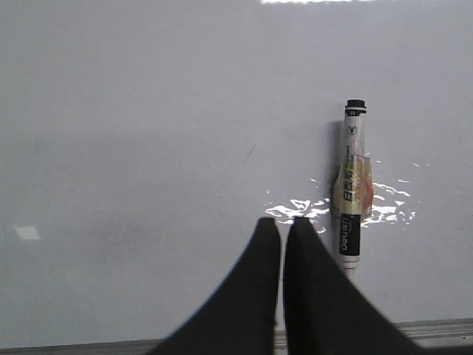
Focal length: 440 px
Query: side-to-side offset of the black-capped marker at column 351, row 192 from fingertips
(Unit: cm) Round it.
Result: right 5
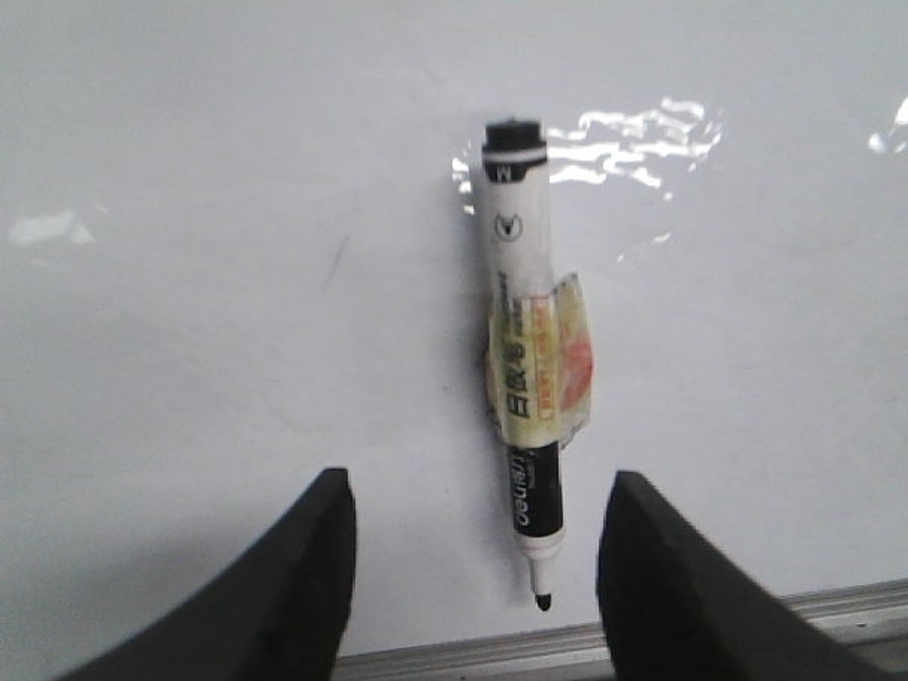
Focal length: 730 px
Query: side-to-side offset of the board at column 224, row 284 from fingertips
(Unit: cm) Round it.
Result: left 7
